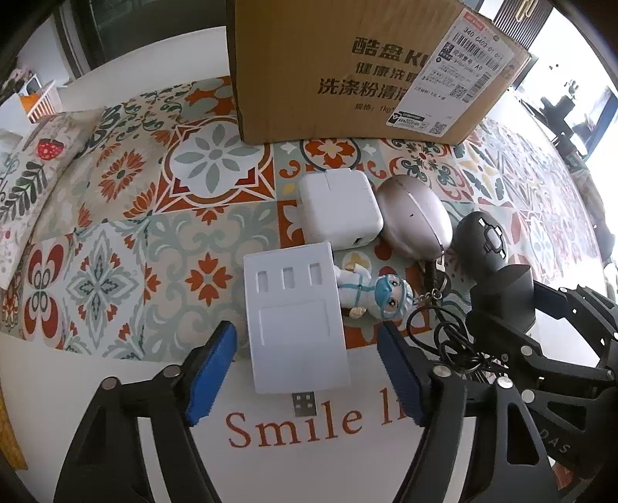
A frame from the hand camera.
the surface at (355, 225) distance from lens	126 mm
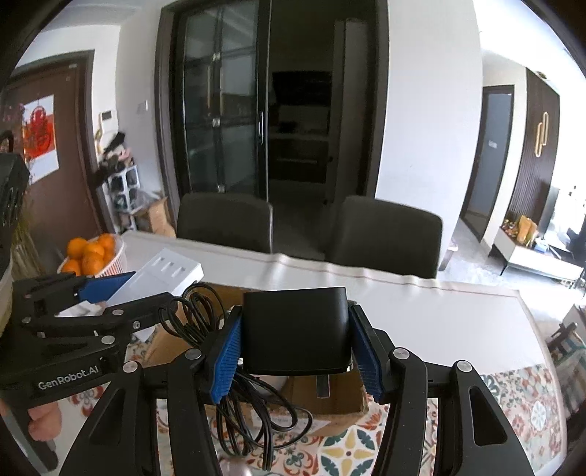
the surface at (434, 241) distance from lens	640 mm
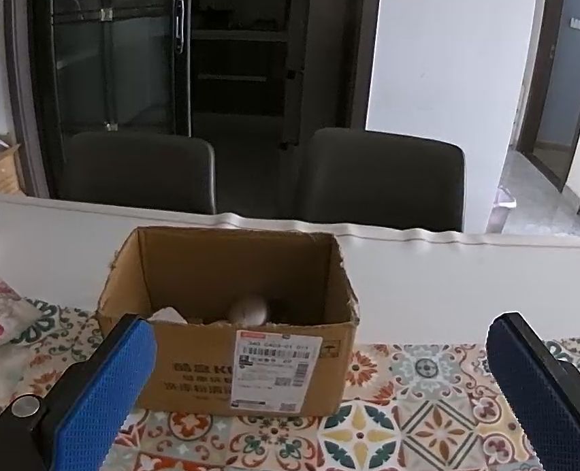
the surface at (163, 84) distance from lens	1575 mm
